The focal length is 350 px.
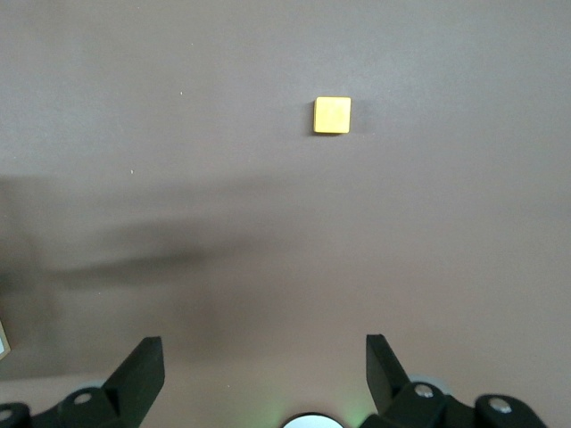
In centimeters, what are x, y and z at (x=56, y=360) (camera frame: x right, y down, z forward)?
(-45.5, 28.6, 67.3)

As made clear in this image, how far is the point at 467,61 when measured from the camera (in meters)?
0.525

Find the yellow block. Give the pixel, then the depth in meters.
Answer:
[332,115], 0.513 meters

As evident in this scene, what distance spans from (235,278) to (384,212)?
11.27 inches

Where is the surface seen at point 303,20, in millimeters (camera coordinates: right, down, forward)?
(24, -294, 516)

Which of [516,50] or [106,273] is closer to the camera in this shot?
[516,50]

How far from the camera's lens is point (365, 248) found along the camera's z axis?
602 millimetres

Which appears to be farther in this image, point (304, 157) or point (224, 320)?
point (224, 320)

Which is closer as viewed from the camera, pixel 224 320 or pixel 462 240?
pixel 462 240

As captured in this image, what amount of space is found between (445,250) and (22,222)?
74.4cm

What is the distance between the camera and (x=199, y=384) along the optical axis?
2.229 feet

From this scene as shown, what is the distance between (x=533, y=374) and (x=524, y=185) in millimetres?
374

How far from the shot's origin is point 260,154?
56.7 centimetres

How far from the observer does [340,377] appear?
2.191ft

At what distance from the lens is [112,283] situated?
2.063ft

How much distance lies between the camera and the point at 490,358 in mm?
650

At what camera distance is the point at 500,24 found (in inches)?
20.15

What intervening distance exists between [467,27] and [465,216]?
0.967 feet
